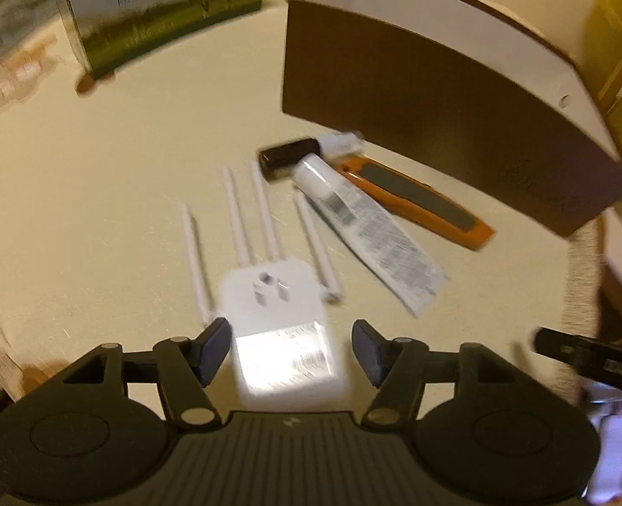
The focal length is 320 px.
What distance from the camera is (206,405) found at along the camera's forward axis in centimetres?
6.4

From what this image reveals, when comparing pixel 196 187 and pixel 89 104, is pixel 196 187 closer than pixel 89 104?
Yes

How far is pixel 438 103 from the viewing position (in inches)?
8.62

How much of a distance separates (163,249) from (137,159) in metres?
0.10

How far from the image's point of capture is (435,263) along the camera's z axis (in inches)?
9.55

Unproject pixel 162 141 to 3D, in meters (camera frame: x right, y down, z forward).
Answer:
(-0.135, -0.102, 0.256)

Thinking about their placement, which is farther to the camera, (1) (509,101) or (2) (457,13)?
(2) (457,13)

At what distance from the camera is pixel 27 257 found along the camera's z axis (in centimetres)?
19.3

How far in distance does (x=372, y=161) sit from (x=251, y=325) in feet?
0.58

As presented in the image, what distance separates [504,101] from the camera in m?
0.19

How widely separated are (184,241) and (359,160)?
151mm

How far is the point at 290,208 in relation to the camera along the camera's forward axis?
0.24m

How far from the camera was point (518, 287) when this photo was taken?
24.5 cm

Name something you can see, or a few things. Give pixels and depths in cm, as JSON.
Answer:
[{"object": "white Wi-Fi repeater", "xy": [277, 318], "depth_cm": 13.6}, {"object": "table", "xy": [88, 182], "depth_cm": 23.0}]

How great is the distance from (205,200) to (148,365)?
0.17 metres

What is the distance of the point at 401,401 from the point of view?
67 millimetres

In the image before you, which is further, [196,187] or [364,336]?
[196,187]

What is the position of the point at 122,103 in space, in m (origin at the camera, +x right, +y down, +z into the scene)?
(-0.203, -0.164, 0.273)
